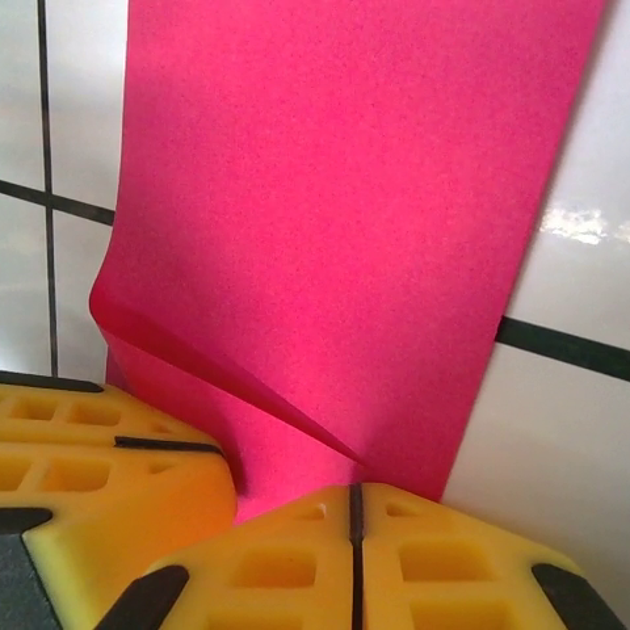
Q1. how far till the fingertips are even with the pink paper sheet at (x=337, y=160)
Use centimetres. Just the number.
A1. 2.0

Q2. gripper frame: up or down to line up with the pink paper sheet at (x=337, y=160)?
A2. up

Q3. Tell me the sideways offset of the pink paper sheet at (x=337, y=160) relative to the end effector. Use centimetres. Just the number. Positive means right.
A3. -0.4

